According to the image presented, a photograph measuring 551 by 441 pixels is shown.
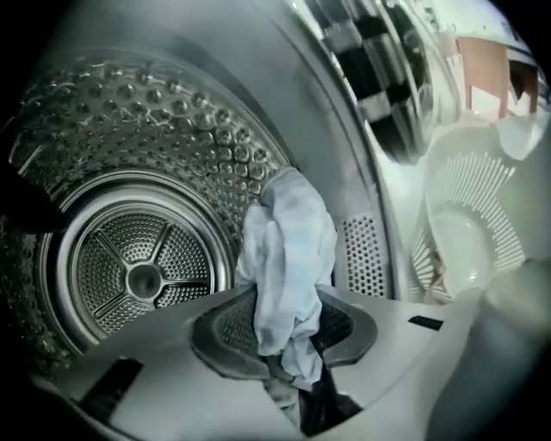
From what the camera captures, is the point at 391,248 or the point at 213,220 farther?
the point at 213,220

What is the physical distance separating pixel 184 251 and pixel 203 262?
0.07 m

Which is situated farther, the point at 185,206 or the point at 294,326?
the point at 185,206

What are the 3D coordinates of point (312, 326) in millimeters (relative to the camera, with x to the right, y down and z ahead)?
(24, 75, 75)

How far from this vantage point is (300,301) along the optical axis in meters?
0.08

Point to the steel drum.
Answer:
[142, 276]

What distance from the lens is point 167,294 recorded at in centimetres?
26.7

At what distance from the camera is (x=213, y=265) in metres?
0.38

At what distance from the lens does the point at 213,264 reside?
14.87 inches

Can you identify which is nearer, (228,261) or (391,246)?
(391,246)

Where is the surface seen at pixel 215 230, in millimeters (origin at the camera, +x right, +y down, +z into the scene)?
(-194, 32, 379)

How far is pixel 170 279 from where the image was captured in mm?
283

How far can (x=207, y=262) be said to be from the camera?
0.37 metres

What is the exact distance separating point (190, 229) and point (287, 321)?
390mm

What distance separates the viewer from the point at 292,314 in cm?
7.7

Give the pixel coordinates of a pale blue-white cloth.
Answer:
(288, 251)

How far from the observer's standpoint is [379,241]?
0.11 meters

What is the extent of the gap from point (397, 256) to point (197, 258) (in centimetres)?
45.7

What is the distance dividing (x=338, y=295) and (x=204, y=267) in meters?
0.41
